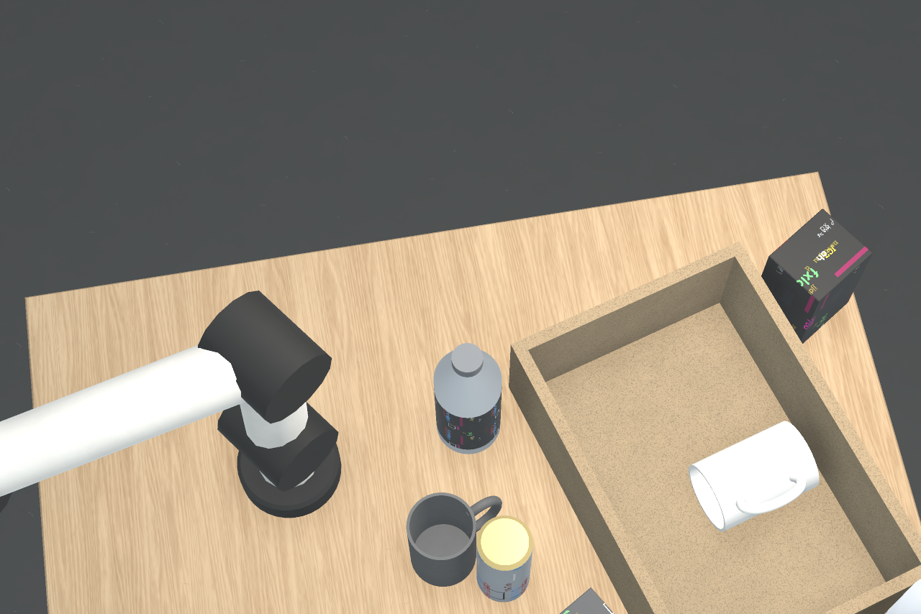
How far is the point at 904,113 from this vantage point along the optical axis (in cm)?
260.8

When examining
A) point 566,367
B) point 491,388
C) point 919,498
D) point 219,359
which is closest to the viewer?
point 219,359

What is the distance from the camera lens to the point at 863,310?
8.116 feet

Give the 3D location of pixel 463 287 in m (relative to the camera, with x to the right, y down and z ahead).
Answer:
(0.004, -0.022, 1.798)

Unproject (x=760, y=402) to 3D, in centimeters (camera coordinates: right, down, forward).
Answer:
(31.6, 10.0, 173.8)

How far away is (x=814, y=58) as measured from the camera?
8.694ft

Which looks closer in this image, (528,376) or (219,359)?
(219,359)

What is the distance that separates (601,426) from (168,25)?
128.3cm

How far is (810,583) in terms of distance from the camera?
166.0cm

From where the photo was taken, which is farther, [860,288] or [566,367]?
[860,288]

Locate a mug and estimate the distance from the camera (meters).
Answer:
(754,476), 1.630 meters

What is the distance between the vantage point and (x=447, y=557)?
5.156 feet

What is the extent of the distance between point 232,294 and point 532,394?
0.37 metres

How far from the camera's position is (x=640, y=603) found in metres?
1.57

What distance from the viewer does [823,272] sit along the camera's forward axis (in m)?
1.66

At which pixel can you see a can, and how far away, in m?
(504, 558), 1.540 m

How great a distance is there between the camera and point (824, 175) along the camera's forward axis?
2.56m

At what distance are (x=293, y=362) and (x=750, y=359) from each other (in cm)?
57.3

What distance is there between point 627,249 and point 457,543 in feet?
1.25
